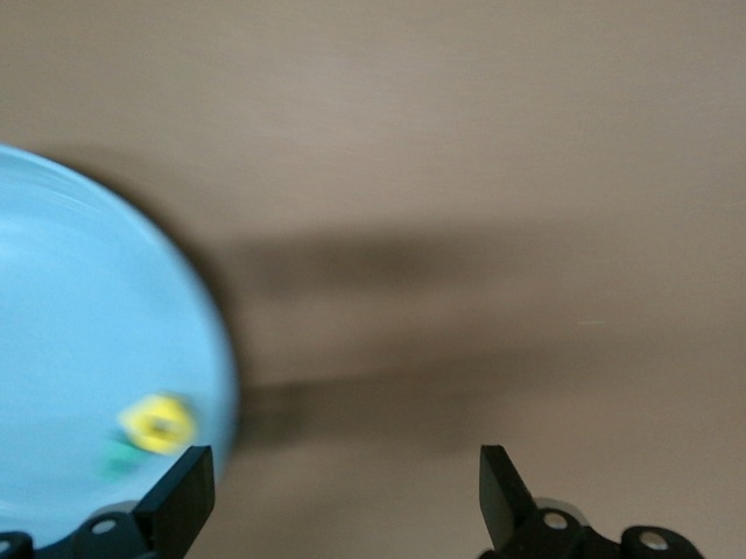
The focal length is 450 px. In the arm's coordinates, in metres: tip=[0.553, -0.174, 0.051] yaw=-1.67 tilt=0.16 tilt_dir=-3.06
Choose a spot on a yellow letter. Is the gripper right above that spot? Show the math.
Yellow letter: pixel (155, 422)
Where the gripper would land: (351, 382)
Gap right in the image ~ -0.093 m
Gap up in the image ~ -0.012 m
Image right, in the arm's axes = (cos(yaw), sin(yaw)) = (cos(-1.67), sin(-1.67)) = (-0.099, -0.995)
Image up, in the arm's axes = (-sin(yaw), cos(yaw)) = (0.995, -0.099)
Move = gap right * image right + gap up * image up = -0.093 * (-0.099, -0.995) + (-0.012) * (0.995, -0.099) = (-0.003, 0.094) m
New position = tip + move = (0.553, -0.174) + (-0.003, 0.094) = (0.550, -0.080) m
Length of the move = sqrt((-0.003)**2 + 0.094**2) = 0.094 m
Lined up (within 0.02 m)? 0.094 >= 0.02, so no
